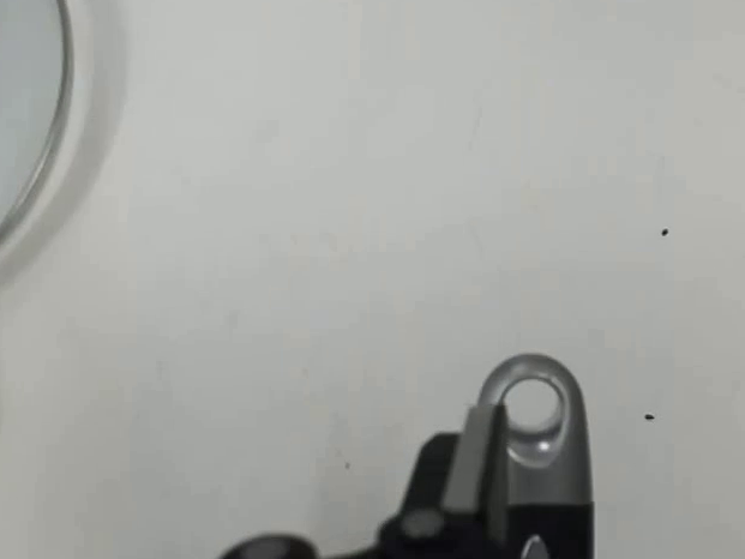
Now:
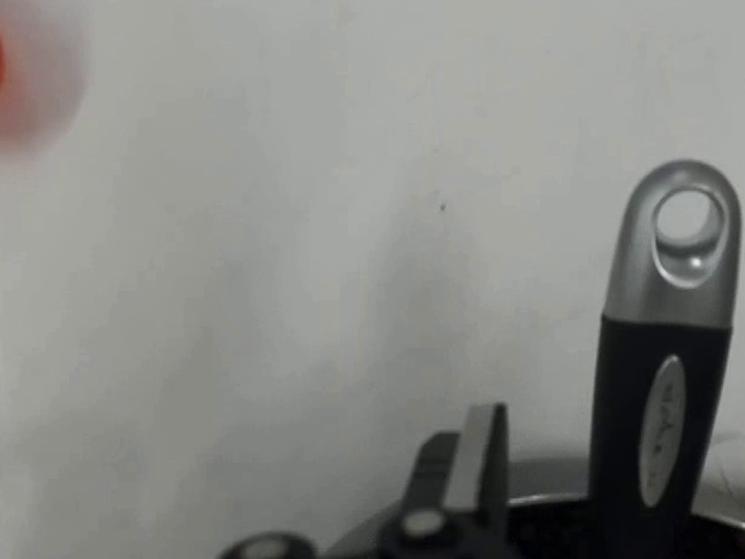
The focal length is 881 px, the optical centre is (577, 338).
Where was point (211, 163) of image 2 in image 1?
[121, 475]
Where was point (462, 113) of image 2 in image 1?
[352, 377]
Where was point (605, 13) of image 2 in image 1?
[466, 263]
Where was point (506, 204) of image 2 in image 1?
[407, 450]
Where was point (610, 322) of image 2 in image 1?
hidden
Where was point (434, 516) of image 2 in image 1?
on the gripper
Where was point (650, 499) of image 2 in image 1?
out of view
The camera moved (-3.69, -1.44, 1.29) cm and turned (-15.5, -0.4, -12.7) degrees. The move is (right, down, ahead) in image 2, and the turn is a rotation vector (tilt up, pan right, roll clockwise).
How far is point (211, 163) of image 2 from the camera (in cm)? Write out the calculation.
Same point in image 1: (121, 475)
Lens distortion: small
Without the rotation = (121, 475) rotated by (15.5, 0.4, 12.7) degrees = (132, 133)
Parallax in x = 132 − 211 = -79 px
Pixels from centre = 132 − 577 = -445 px
Depth = (focal length × move right − pixels from centre × move ahead) / parallax = (881 × (-3.69) − (-445) × 1.29) / (-79) = (-3250.89 − (-574.05)) / (-79) = -2676.84 / (-79) = 33.9 cm
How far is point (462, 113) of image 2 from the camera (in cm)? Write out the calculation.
Same point in image 1: (352, 377)
Lens distortion: small
Without the rotation = (352, 377) rotated by (15.5, 0.4, 12.7) degrees = (375, 85)
Parallax in x = 375 − 462 = -87 px
Pixels from centre = 375 − 577 = -202 px
Depth = (focal length × move right − pixels from centre × move ahead) / parallax = (881 × (-3.69) − (-202) × 1.29) / (-87) = (-3250.89 − (-260.58)) / (-87) = -2990.31 / (-87) = 34.4 cm
